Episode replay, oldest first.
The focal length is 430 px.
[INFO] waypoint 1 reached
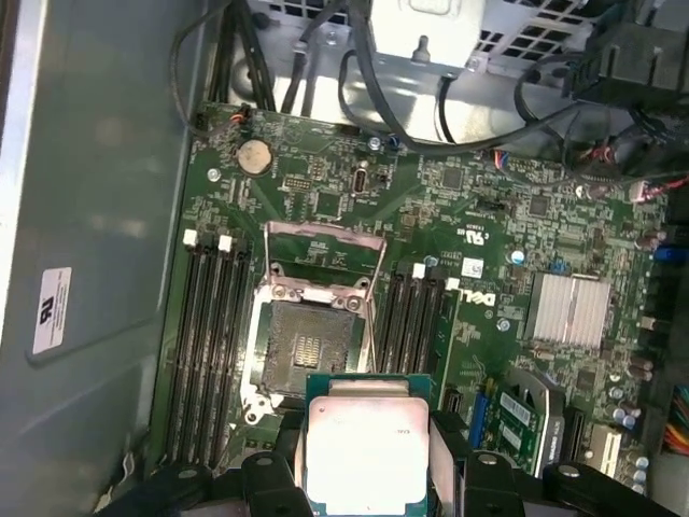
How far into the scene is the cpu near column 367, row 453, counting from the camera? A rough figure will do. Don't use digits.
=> Fifteen centimetres.
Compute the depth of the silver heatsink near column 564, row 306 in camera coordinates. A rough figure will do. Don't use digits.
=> Twenty-six centimetres.
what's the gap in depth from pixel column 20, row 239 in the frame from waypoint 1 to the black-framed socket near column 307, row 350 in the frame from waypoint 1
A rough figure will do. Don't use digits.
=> Fourteen centimetres.
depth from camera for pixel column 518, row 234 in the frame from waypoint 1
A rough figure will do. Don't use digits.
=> Twenty-seven centimetres.
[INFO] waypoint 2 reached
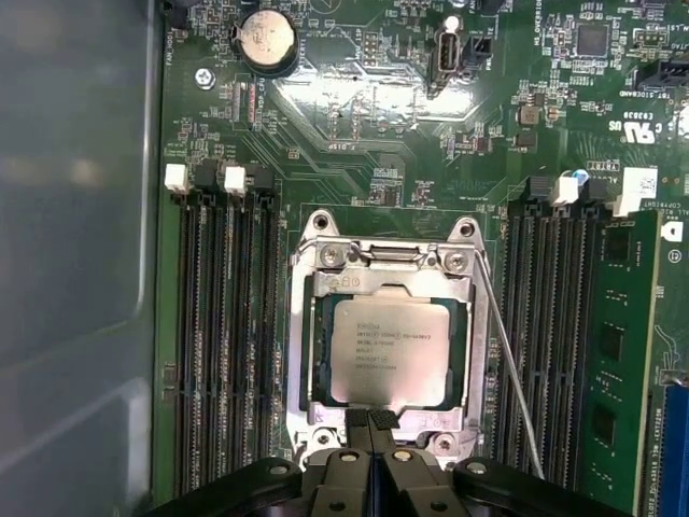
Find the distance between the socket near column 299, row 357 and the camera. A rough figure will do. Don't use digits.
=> Sixteen centimetres.
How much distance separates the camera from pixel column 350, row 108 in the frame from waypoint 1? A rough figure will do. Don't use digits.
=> Twenty-eight centimetres.
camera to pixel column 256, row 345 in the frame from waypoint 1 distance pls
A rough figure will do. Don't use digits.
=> Twenty-seven centimetres.
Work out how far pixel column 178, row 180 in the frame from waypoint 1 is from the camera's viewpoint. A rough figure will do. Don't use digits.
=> Twenty-six centimetres.
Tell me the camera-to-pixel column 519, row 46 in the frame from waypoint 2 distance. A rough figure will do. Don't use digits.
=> Sixteen centimetres.
